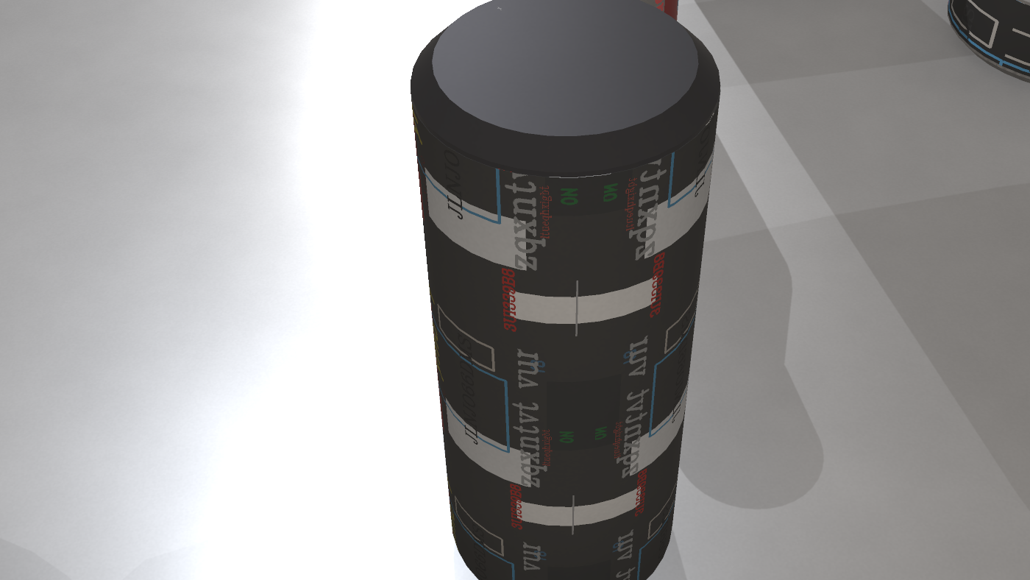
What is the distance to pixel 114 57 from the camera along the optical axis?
45.8 centimetres

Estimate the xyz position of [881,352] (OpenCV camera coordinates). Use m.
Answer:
(0.101, 0.017, 0.344)

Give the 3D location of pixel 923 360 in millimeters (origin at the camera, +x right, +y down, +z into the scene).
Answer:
(111, 19, 341)

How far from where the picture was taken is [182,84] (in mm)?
445

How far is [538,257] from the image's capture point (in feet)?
0.684

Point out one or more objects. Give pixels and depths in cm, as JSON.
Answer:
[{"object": "can", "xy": [563, 275], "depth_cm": 21.1}]

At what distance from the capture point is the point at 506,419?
24.0 centimetres

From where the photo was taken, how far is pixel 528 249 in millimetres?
208

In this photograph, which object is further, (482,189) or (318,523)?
(318,523)

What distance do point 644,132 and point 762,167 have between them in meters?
0.215

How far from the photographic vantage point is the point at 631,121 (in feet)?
0.650

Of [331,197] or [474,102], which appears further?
[331,197]

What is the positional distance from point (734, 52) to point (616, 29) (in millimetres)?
246

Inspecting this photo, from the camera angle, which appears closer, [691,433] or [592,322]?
[592,322]

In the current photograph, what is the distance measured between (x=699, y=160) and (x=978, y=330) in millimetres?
174

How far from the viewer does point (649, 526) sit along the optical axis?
27.3 cm

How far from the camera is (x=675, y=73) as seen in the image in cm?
20.7

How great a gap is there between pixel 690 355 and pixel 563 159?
0.235ft
